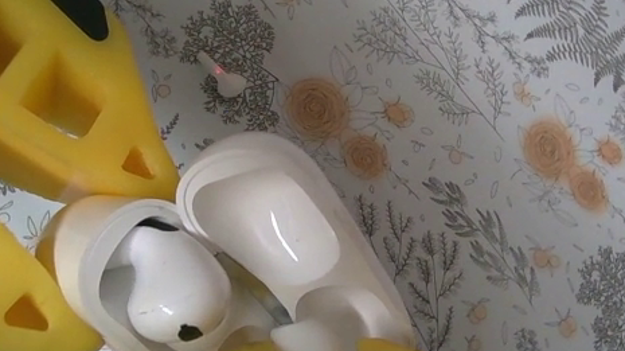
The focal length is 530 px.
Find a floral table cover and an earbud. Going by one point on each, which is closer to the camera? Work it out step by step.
Floral table cover: pixel (484, 28), depth ≈ 37.5 cm
Earbud: pixel (183, 288), depth ≈ 7.3 cm
Comparison: 7.3 < 37.5
Closer: earbud
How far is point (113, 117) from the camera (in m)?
0.08
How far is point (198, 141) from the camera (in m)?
0.30
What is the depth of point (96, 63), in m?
0.08
